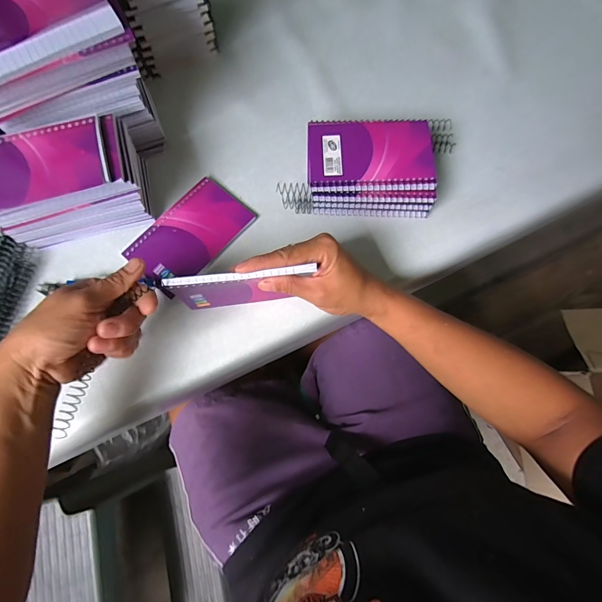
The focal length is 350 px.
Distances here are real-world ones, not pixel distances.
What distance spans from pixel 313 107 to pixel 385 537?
0.454 metres

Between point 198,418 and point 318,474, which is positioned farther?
point 198,418

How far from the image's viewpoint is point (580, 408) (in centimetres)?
29.0

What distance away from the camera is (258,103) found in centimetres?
43.8

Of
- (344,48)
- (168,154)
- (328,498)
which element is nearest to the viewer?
(328,498)

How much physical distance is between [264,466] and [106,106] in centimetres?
43.7

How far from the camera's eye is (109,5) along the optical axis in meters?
0.293

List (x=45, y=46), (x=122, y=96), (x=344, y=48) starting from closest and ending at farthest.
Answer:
(x=45, y=46) → (x=122, y=96) → (x=344, y=48)

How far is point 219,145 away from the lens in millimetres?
425

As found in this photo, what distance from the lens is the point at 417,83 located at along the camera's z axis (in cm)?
44.3

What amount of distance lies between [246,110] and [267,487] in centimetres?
46.7

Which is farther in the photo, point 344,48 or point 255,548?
point 344,48

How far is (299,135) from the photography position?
0.420 meters

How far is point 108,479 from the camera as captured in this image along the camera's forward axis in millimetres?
830

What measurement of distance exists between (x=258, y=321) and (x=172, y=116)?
28.8 centimetres

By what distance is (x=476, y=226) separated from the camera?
39.0 cm

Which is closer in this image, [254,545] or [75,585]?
[254,545]

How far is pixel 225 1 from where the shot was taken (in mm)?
475

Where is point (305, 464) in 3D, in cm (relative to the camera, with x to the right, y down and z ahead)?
(0.6, 19.8, 42.0)

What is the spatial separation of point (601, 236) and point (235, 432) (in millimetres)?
1200

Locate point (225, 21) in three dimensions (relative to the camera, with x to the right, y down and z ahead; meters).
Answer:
(-0.101, -0.376, 0.467)

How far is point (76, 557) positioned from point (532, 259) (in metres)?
1.445

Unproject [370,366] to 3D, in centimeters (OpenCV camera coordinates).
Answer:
(9.5, 9.0, 47.5)
